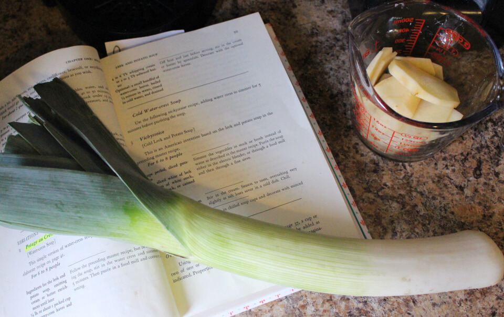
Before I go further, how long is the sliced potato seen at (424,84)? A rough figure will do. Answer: 68 millimetres
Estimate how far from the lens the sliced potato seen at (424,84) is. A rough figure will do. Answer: 408 millimetres
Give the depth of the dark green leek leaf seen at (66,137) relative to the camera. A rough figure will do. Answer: 395 millimetres
